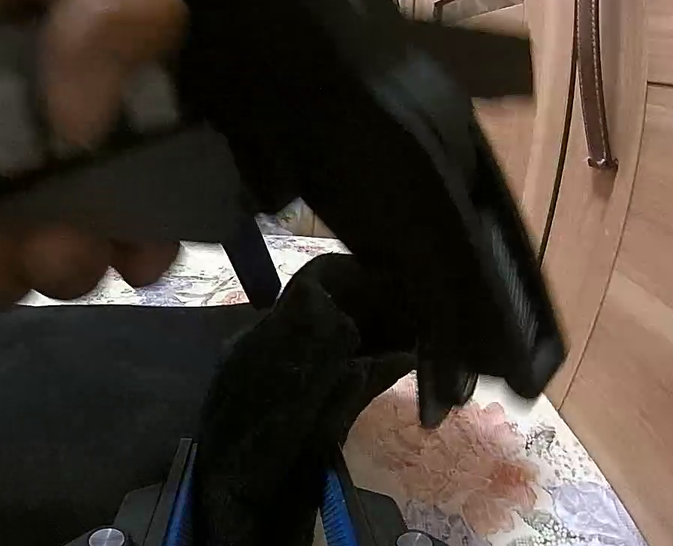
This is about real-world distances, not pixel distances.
How distant is the point at (590, 337) from the point at (632, 468)?
Just about 93 mm.
How far does the point at (585, 287) lie from the point of view of this shot?
The camera is 289 mm from the point at (585, 287).
In terms of depth, which comes first from the camera: the point at (590, 337) or the point at (452, 534)?
Looks like the point at (452, 534).
Which lies at the greater depth: the point at (57, 288) or the point at (581, 50)?
The point at (581, 50), by depth.
